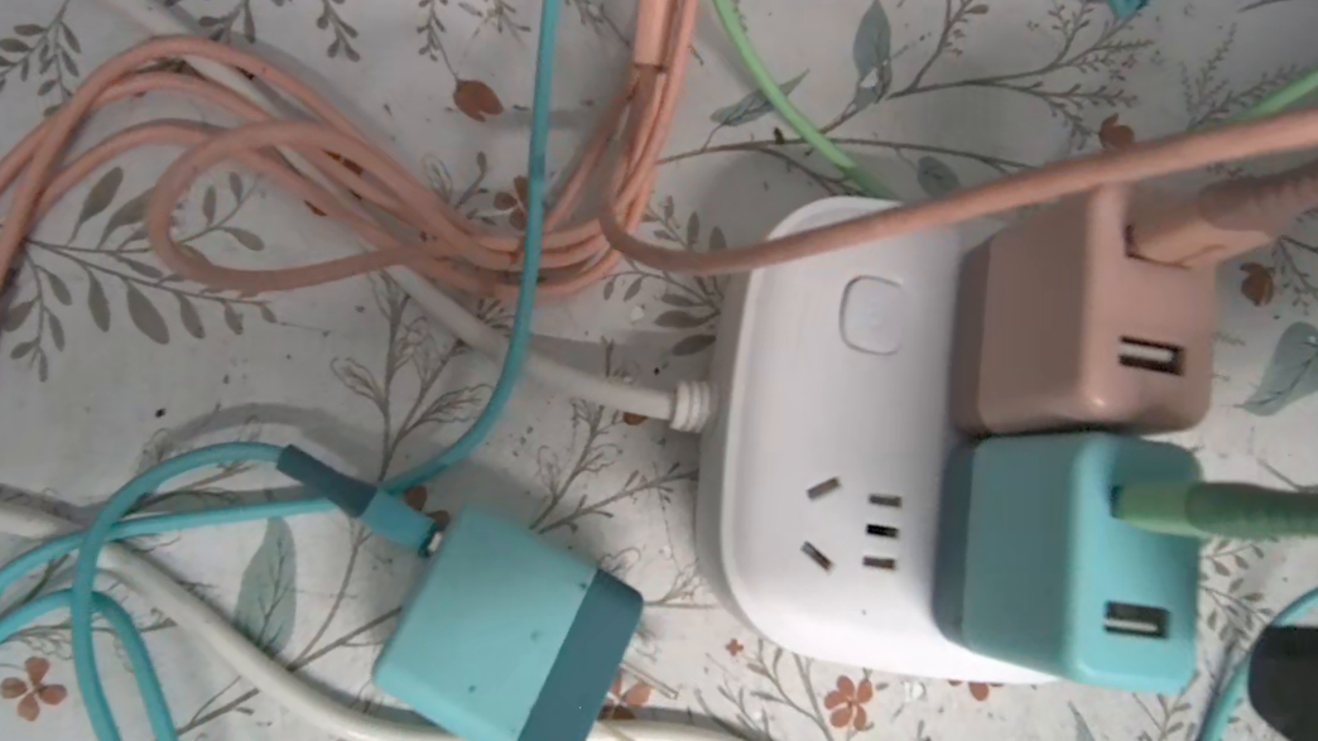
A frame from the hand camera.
Input: If the arm must grab whichever item is horizontally nearer the left edge of the image, which does it take, the teal plug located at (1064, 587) or the teal charger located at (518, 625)?
A: the teal plug B: the teal charger
Output: B
Input: Would sliding the teal charger a little leftward in the image bring it nearer to the teal plug?
A: yes B: no
Output: B
